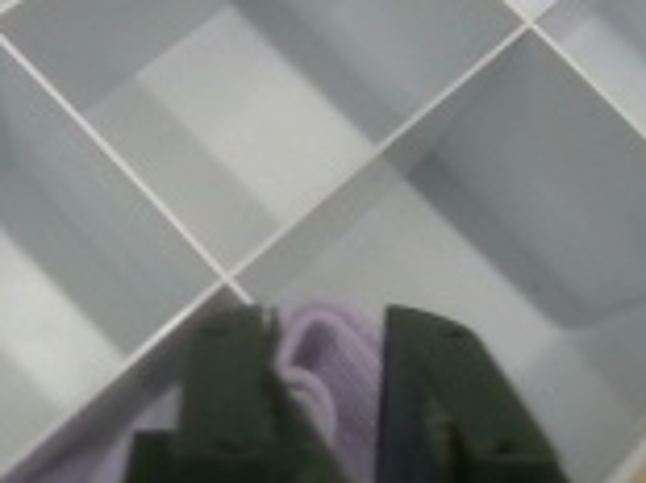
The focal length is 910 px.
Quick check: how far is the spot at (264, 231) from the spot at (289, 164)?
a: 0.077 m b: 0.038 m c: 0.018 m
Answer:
c
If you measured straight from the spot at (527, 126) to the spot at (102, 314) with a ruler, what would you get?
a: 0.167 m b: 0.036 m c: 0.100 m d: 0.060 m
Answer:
c
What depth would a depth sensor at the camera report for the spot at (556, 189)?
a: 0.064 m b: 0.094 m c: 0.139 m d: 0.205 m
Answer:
d
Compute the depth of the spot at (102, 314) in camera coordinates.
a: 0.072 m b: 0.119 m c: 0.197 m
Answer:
c
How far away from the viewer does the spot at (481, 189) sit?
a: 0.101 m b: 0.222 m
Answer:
b
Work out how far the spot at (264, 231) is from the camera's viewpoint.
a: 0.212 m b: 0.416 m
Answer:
a
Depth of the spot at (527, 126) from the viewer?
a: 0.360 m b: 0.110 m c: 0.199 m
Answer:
c
